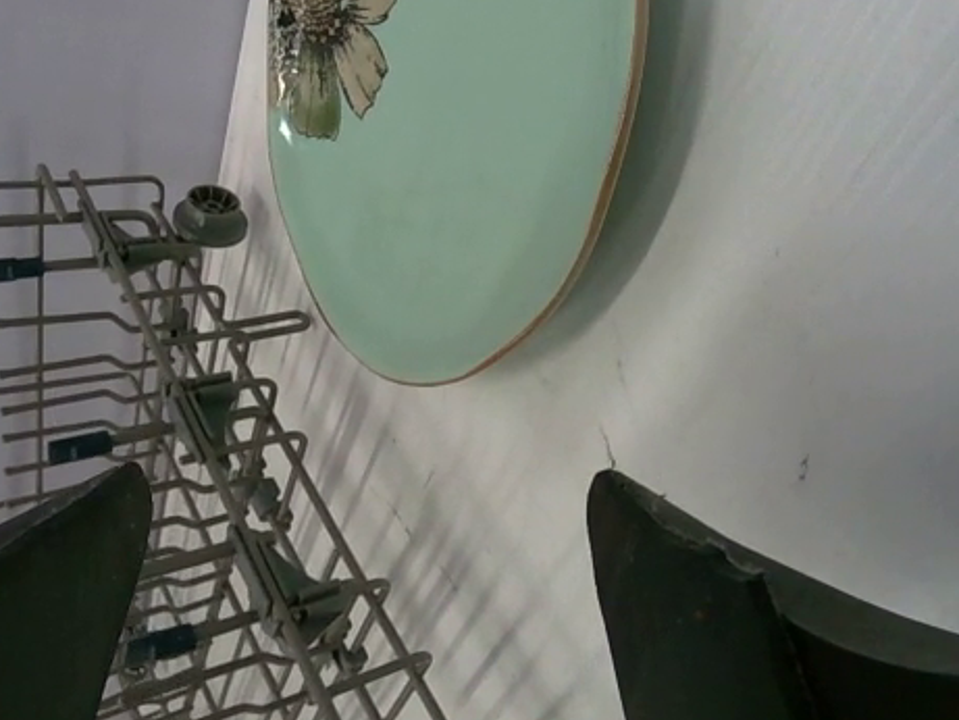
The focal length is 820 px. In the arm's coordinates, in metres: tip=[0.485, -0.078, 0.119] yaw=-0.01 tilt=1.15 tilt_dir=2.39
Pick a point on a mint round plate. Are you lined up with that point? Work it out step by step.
Mint round plate: at (458, 26)
Spot straight below the gripper: (726, 419)
Gap right in the image ≈ -0.106 m
Gap up in the image ≈ 0.108 m
Image right, in the arm's axes = (cos(yaw), sin(yaw)) = (cos(-0.01), sin(-0.01)) = (1.000, -0.010)
Image up, in the arm's axes = (-sin(yaw), cos(yaw)) = (0.010, 1.000)
Move = gap right · image right + gap up · image up = -0.106 · (1.000, -0.010) + 0.108 · (0.010, 1.000) = (-0.105, 0.109) m
New position = tip + move = (0.485, -0.078) + (-0.105, 0.109) = (0.380, 0.031) m
Length of the move = √((-0.105)² + 0.109²) = 0.151 m
Lined up (within 0.02 m)? 0.151 ≥ 0.02, so no
